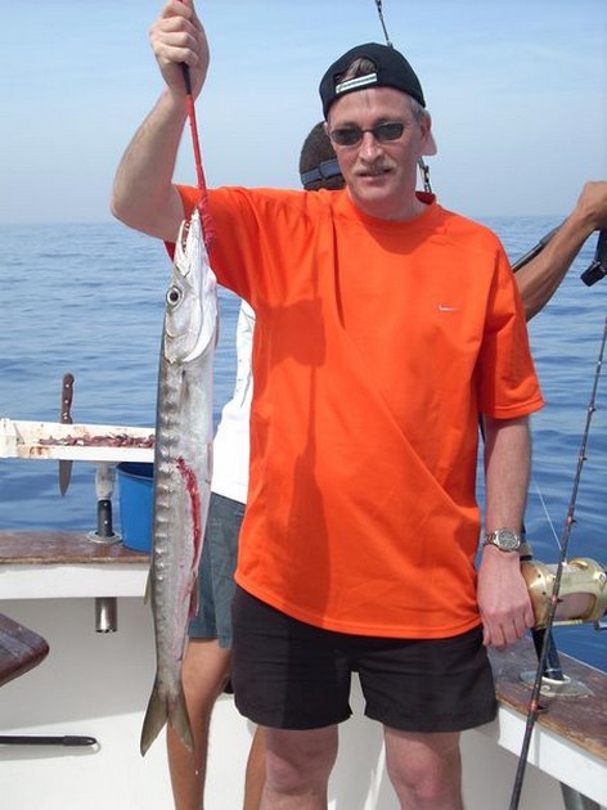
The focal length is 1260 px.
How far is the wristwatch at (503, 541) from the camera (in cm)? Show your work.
Edge pixels: (484, 538), (523, 542)
Physical size ~ 6.6 cm
Size in pixels = sqrt((523 - 484)**2 + (542 - 538)**2) = 39 px
Depth = focal length * physical size / size in pixels = 1260 * 6.6 / 39 = 213.2 cm
